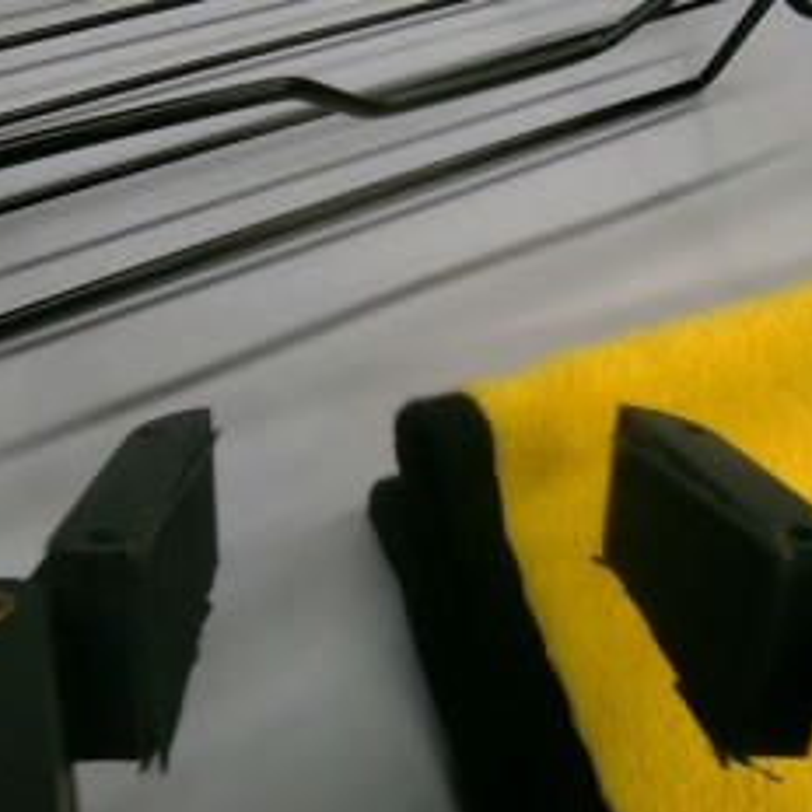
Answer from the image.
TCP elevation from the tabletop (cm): 3.0
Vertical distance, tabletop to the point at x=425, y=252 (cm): 0.0
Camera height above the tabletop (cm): 13.5
